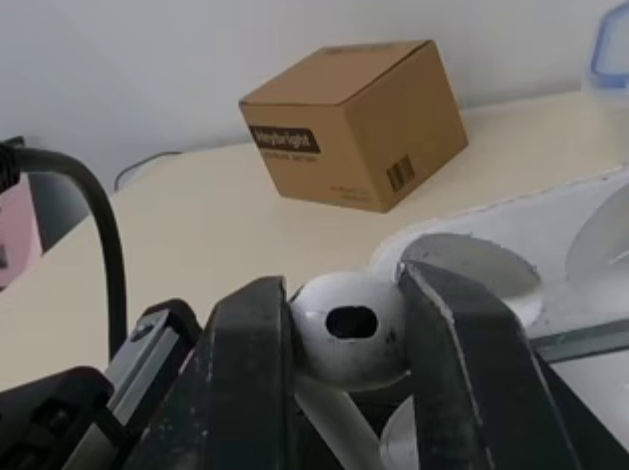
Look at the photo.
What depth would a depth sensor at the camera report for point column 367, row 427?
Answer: Point column 367, row 427 sits about 104 millimeters away.
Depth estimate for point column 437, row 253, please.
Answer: Looks like 108 millimeters.
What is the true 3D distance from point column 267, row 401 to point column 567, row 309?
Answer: Close to 53 millimeters.
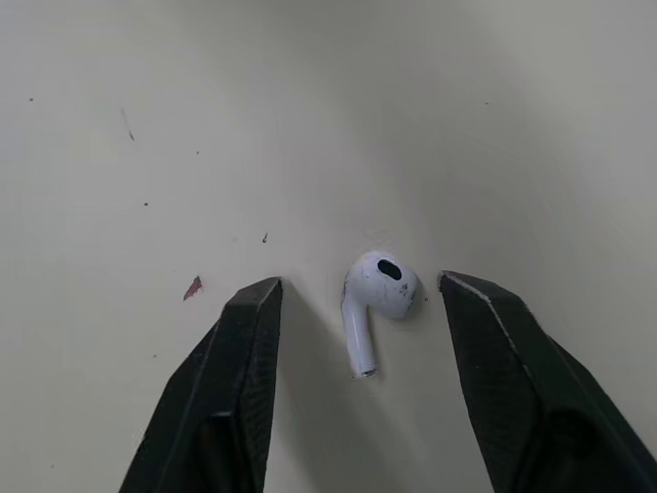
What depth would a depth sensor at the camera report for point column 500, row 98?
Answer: Point column 500, row 98 sits about 114 millimeters away.
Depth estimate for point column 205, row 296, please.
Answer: Looks like 106 millimeters.
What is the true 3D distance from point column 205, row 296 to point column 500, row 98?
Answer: Close to 99 millimeters.
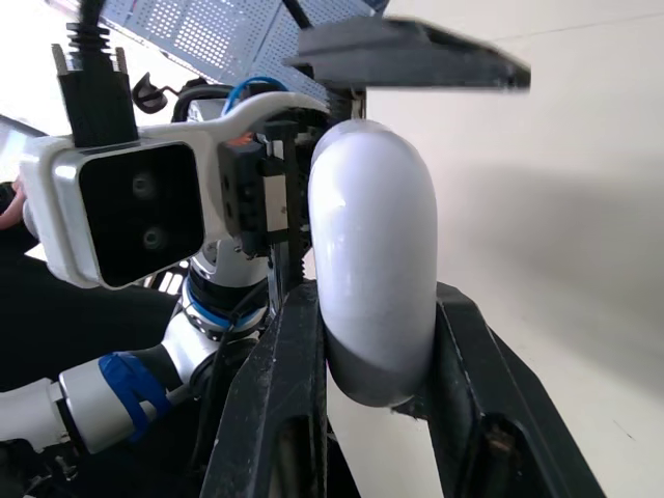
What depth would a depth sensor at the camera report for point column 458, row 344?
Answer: Point column 458, row 344 sits about 65 millimeters away.
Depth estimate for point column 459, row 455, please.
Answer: Looks like 62 millimeters.
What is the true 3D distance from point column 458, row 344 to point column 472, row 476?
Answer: Close to 20 millimeters.
